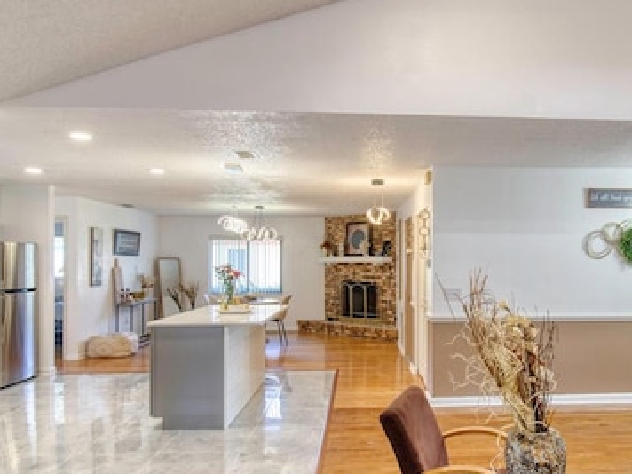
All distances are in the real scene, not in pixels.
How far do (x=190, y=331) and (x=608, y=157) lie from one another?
13.1 feet

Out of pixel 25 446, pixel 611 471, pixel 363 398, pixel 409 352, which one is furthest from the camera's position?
pixel 409 352

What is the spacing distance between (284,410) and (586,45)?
158 inches

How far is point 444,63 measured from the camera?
3439 millimetres

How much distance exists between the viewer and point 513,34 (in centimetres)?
342

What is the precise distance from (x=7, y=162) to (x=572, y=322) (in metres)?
5.71

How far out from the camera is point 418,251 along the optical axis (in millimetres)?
6310

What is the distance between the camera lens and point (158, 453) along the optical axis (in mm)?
4077

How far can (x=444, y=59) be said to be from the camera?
3440mm

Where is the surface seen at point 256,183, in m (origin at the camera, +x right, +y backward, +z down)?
(-0.66, -6.57, -0.62)

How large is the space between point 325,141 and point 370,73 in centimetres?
83

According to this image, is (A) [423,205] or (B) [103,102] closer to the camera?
(B) [103,102]

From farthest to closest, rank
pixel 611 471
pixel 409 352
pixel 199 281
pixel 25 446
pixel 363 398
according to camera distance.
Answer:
pixel 199 281 > pixel 409 352 > pixel 363 398 > pixel 25 446 > pixel 611 471

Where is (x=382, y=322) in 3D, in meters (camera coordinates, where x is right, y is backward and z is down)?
(1.30, -10.00, 1.64)

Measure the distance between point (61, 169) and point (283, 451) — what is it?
3.75 metres

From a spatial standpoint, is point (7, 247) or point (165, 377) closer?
point (165, 377)

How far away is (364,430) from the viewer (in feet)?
14.4

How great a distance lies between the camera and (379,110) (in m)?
3.45

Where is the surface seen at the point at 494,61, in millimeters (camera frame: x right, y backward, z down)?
(1182, -3429, -1151)

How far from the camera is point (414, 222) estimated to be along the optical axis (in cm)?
666

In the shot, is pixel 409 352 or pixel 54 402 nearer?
pixel 54 402

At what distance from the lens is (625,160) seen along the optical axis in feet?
15.3

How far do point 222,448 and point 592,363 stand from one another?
11.9 feet
